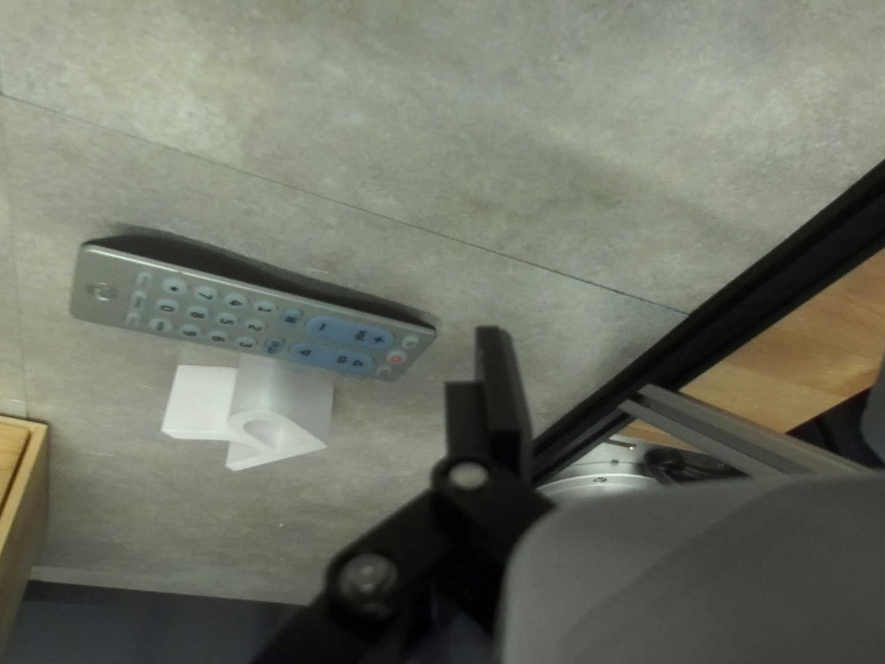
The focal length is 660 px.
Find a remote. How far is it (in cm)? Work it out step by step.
Position in the image: (164, 286)
Opposite edges: (76, 268), (432, 340)
Apparent size = sqrt((432 - 76)^2 + (340 - 268)^2) = 363 px
Real size: about 15.0 cm
Distance = focal length * real size / apparent size = 660 * 15.0 / 363 = 27.3 cm
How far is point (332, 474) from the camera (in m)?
0.48
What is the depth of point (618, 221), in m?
0.28
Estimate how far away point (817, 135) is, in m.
0.24
